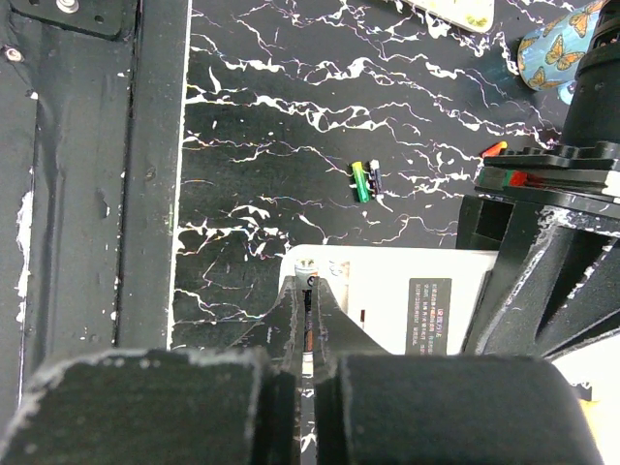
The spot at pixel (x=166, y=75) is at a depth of 322 millimeters.
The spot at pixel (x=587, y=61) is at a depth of 145 millimeters.
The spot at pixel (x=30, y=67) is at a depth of 272 millimeters.
